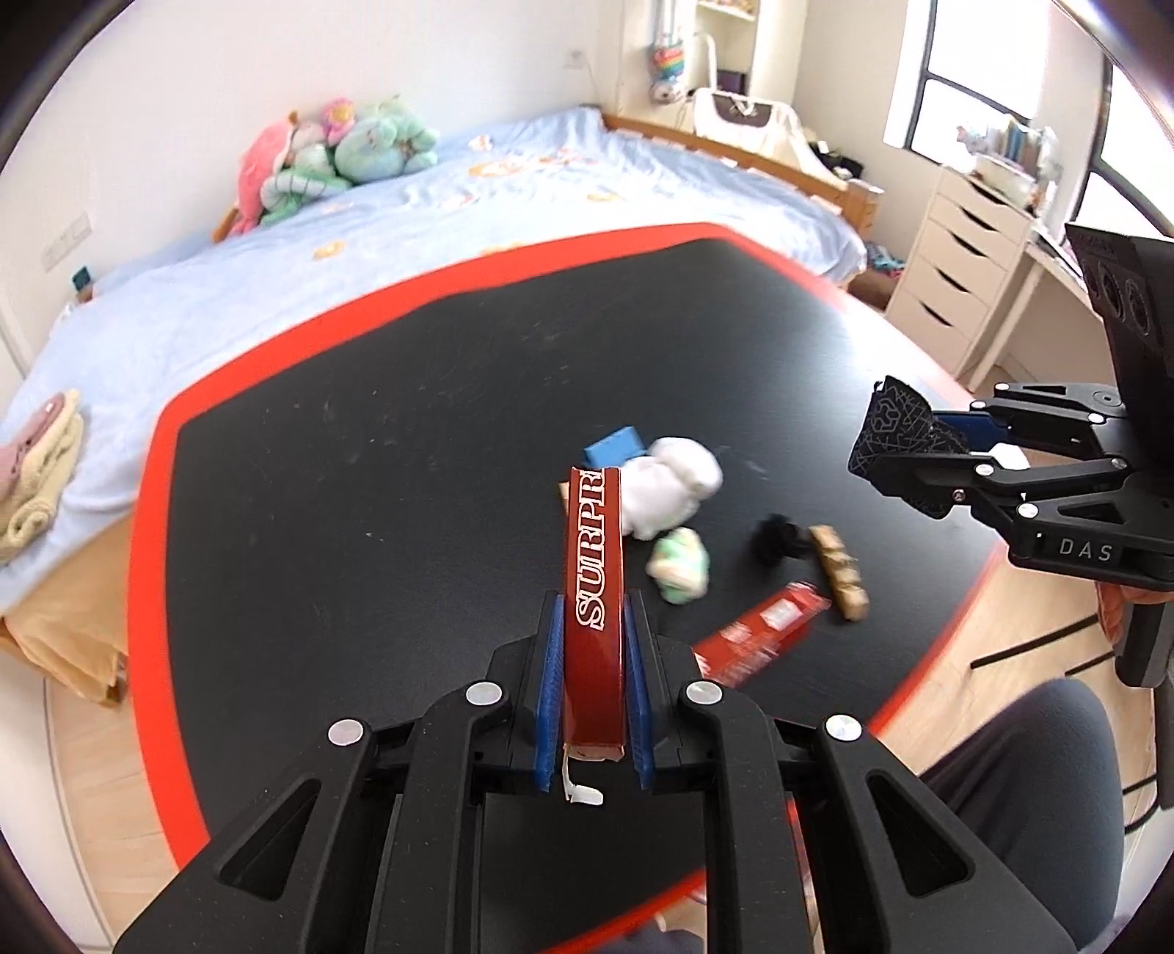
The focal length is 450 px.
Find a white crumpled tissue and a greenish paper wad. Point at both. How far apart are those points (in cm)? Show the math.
White crumpled tissue: pixel (672, 495), depth ~ 21.4 cm
Greenish paper wad: pixel (678, 565), depth ~ 20.8 cm
Offset across the image ~ 3.3 cm
Depth offset = 21.4 - 20.8 = 0.6 cm
Distance = sqrt(offset across the image**2 + depth offset**2) = sqrt(3.3**2 + 0.6**2) = 3.4 cm
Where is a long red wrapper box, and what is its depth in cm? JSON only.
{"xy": [594, 587], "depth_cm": 11.7}
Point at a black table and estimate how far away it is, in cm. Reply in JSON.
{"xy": [366, 439], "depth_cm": 27.2}
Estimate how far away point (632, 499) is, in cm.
21.4
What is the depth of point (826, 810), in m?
0.051
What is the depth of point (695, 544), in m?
0.222
